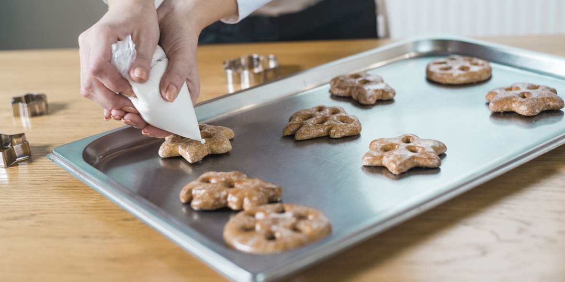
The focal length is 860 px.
The actual length of the cookie with holes seen at (276,228) is close to 83 millimeters.
The estimated length of the star-shaped cookie seen at (228,191) is 86 millimeters.
The nearer to the camera, of the white piping bag seen at (151,93) and the cookie with holes seen at (276,228), is the cookie with holes.
The longest visible dimension of the cookie cutter seen at (250,70) is 73 millimeters.
From where the picture was taken, the star-shaped cookie seen at (228,191) is about 729 millimeters away.
